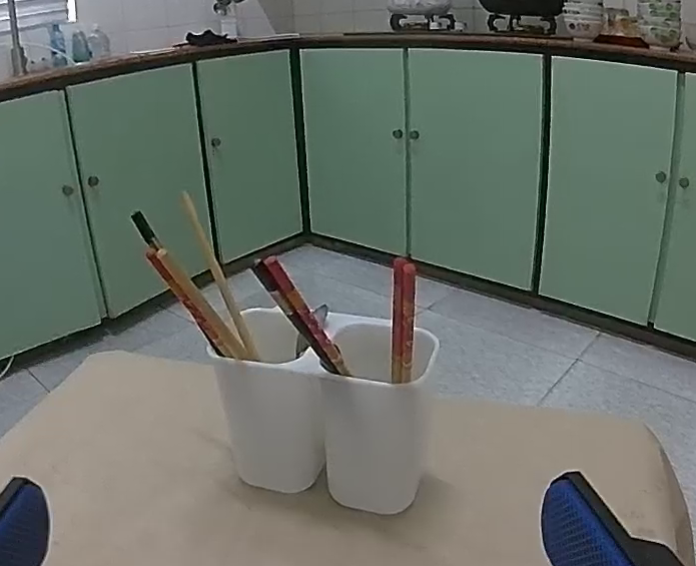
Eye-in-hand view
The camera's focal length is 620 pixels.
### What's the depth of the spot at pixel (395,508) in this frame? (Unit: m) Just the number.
0.42

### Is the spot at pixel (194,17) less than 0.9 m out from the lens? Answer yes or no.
no

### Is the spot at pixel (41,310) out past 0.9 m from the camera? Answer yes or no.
yes

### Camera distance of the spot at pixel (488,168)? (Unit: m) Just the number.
1.71

